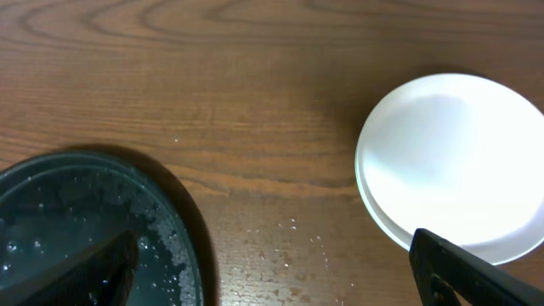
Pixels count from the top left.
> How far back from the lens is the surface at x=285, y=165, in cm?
about 31.6 centimeters
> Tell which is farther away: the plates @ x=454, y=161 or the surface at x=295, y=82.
the surface at x=295, y=82
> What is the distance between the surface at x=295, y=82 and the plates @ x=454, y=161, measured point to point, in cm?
about 19.5 centimeters
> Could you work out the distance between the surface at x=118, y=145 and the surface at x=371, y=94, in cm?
about 32.0 centimeters
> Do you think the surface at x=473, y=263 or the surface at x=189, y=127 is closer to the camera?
the surface at x=473, y=263
